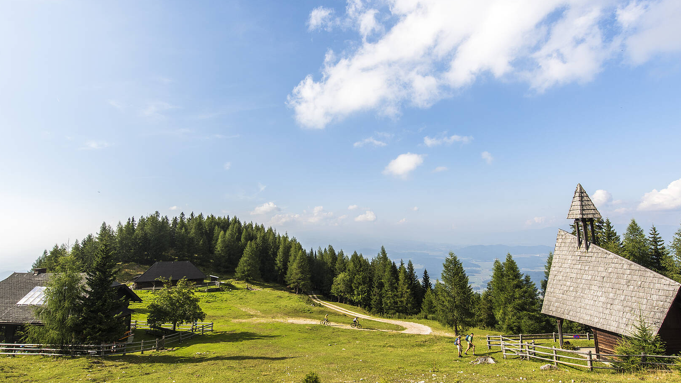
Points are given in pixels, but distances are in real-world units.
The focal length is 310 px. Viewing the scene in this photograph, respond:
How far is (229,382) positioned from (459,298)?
122 feet

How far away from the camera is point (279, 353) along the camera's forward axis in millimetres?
28835

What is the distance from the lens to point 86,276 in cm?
3376

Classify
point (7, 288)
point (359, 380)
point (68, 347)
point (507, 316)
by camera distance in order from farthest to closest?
point (507, 316)
point (7, 288)
point (68, 347)
point (359, 380)

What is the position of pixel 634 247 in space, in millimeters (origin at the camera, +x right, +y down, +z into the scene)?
(48871, 9542, 55347)

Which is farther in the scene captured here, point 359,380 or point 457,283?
point 457,283

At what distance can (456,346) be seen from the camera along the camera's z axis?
3036 cm

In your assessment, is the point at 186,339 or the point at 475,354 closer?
the point at 475,354

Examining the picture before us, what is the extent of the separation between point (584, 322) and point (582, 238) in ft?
25.7

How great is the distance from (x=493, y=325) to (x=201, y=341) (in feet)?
177

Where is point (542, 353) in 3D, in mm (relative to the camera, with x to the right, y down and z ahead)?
(14100, 11470, 22703)

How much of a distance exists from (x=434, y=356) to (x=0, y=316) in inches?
1699

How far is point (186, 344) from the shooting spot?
3376 centimetres

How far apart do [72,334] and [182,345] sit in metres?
10.6

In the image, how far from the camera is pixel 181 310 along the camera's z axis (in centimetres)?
3708

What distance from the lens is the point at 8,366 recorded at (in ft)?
71.9

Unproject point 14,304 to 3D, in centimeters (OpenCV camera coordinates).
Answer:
(-3585, 1249, 3100)

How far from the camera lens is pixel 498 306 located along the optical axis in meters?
58.1

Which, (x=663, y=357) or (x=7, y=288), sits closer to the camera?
(x=663, y=357)

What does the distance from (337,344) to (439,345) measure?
1074 centimetres

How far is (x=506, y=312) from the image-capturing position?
52063 millimetres

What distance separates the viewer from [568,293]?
87.8 feet

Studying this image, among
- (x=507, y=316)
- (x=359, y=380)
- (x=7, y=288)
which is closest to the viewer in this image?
(x=359, y=380)
